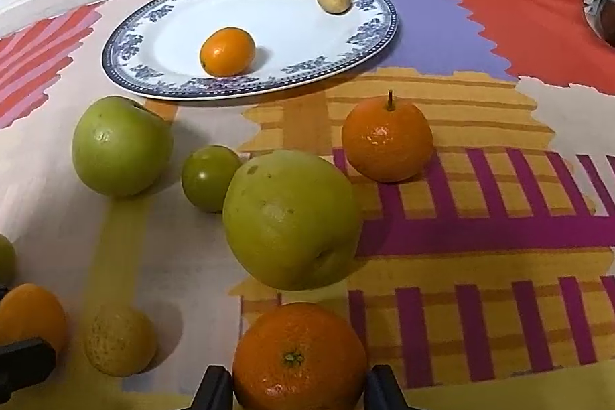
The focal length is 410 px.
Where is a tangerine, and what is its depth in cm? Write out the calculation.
Pixel: (301, 360)
Endpoints: (233, 363), (365, 374)
Size in the image = sqrt((365 - 233)^2 + (374 - 363)^2) = 132 px
True size: about 3.9 cm
Distance = focal length * true size / size in the image = 410 * 3.9 / 132 = 12.1 cm
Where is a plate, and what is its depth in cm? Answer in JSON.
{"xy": [301, 42], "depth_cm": 25.4}
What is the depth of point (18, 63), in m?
0.306
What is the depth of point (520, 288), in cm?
15.4
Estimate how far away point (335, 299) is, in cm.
15.8
